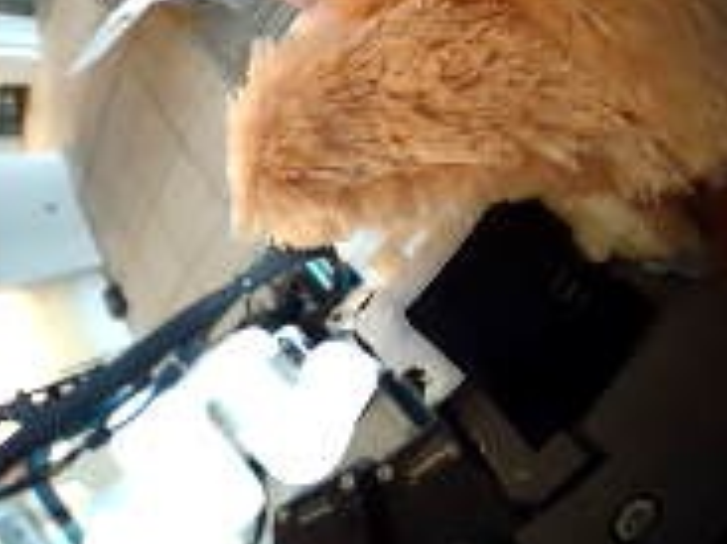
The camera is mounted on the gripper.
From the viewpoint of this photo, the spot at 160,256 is 203 centimeters away.
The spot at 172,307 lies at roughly 214 centimeters from the camera.
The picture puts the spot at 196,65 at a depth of 139 centimeters.
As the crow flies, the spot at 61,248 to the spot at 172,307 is 181 centimeters.
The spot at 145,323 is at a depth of 243 centimeters.
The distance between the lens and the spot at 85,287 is 240 centimeters.
